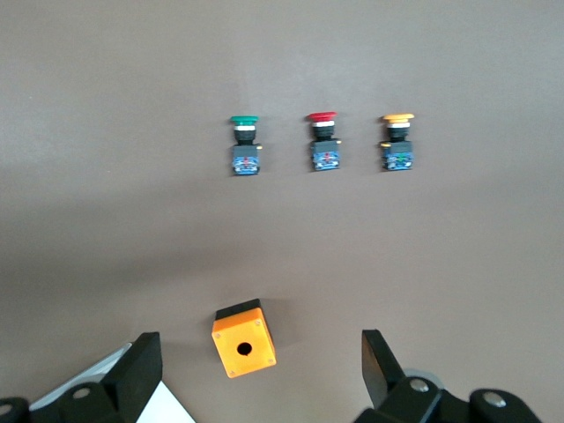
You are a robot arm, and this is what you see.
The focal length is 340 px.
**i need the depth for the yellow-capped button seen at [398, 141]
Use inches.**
18.8 in

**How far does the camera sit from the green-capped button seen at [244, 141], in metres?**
0.458 m

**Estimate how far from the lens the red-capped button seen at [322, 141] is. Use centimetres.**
46.1 cm

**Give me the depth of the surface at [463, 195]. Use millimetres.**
521 mm

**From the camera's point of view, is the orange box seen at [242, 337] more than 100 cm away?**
nope

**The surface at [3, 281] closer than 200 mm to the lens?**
nope

